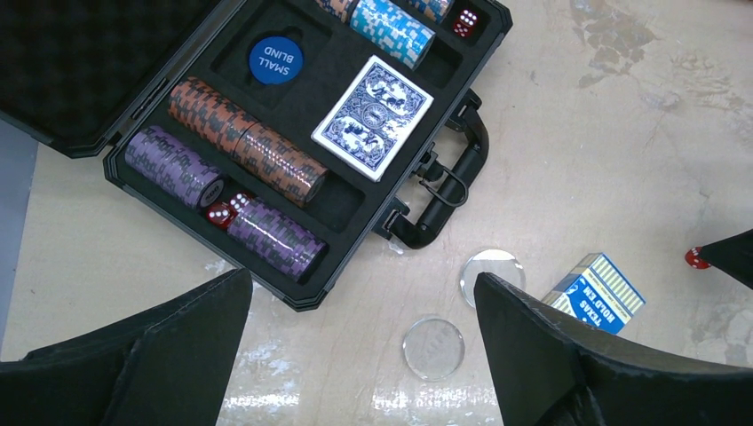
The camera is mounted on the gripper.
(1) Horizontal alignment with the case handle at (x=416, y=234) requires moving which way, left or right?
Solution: right
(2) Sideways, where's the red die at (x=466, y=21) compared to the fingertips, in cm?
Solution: 8.7 right
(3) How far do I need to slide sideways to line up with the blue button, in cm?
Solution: 8.9 left
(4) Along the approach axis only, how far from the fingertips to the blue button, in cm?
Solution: 25.7
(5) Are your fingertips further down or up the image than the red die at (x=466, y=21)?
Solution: down
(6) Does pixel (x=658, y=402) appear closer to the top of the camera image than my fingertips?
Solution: no
